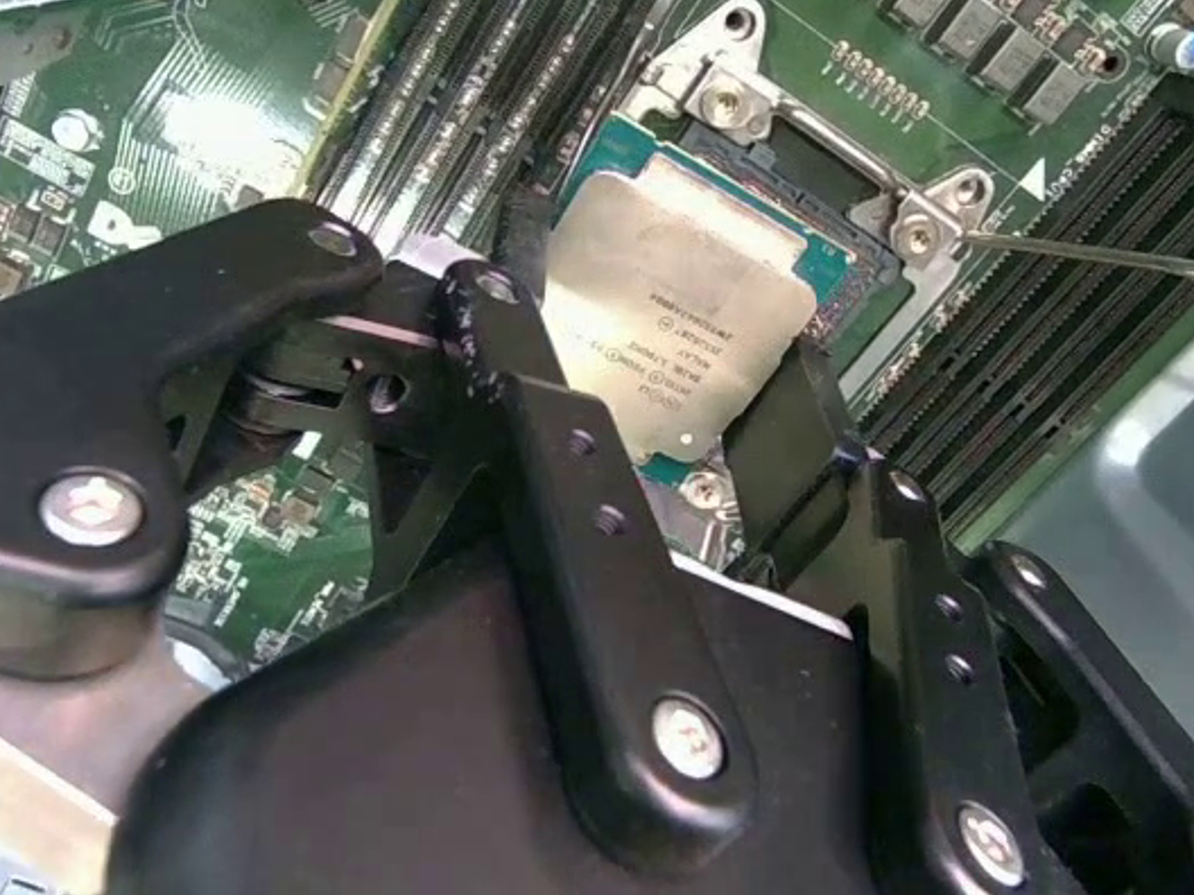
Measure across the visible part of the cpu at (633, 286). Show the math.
Actual size ~ 4.2 cm
Opposite edges: (553, 234), (769, 374)
Size in the image = sqrt((769 - 553)**2 + (374 - 234)**2) = 257 px
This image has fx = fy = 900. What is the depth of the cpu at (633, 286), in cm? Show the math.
Depth = focal length * actual size / size in the image = 900 * 4.2 / 257 = 14.7 cm
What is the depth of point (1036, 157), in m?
0.172
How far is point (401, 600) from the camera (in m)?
0.070
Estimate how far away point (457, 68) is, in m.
0.163
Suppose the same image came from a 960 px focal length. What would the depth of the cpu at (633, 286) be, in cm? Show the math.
Depth = focal length * actual size / size in the image = 960 * 4.2 / 257 = 15.7 cm
